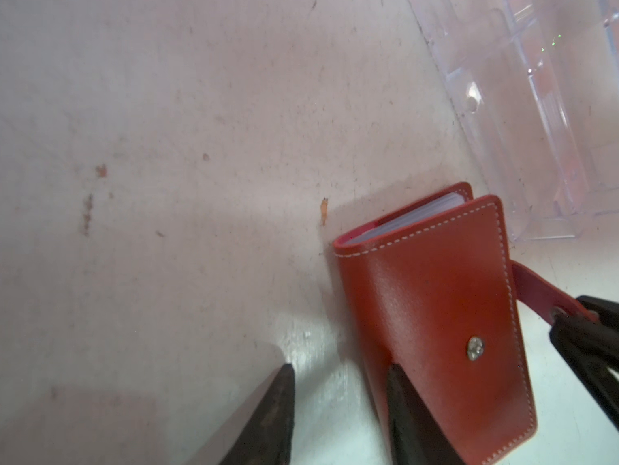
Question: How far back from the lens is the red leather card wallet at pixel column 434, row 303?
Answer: 0.096m

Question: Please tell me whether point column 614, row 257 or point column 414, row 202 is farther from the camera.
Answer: point column 614, row 257

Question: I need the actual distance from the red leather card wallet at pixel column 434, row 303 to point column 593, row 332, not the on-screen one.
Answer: 0.056m

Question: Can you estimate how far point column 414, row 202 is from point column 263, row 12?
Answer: 0.088m

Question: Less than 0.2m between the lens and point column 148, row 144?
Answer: yes

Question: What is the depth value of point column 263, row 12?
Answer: 0.092m

